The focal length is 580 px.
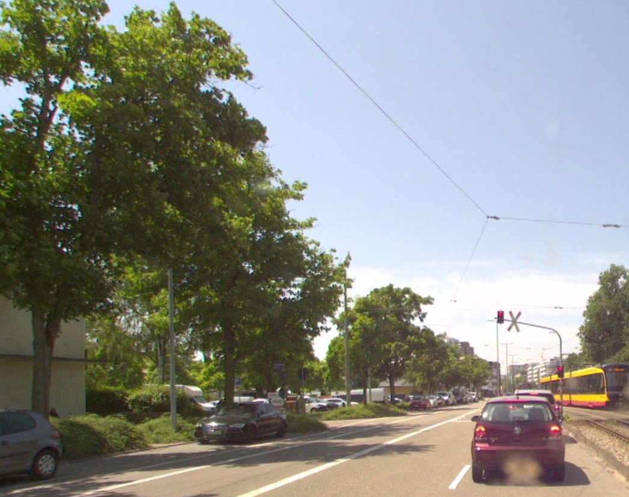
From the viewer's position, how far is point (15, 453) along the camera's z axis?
43.8ft

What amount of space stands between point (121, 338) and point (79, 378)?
268 inches

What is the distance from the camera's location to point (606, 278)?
70.6m

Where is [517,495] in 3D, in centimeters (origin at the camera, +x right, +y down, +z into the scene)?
(279, 343, 762)

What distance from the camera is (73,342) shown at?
96.8 feet

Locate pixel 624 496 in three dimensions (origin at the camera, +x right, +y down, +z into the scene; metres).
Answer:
(4.26, 3.35, 7.05)

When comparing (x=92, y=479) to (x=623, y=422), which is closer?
(x=92, y=479)

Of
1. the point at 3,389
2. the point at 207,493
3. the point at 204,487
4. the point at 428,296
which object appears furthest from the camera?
the point at 428,296

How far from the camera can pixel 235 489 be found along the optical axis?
972cm

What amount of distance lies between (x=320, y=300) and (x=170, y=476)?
16521mm

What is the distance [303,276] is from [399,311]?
2770 centimetres

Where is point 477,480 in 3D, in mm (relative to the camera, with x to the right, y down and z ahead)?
(2576, 3730, 9086)

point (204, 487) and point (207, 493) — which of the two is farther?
point (204, 487)

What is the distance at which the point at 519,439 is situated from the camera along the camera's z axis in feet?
28.6

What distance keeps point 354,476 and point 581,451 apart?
21.3 feet

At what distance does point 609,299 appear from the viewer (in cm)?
6965

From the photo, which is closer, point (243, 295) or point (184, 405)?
point (243, 295)

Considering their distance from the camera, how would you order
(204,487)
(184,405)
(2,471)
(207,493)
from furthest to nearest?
(184,405)
(2,471)
(204,487)
(207,493)

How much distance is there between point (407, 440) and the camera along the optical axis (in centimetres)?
1801

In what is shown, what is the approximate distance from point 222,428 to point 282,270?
818 centimetres

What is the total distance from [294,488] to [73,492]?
4210mm

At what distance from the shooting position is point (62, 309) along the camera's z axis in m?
18.3

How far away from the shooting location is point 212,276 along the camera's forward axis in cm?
2743
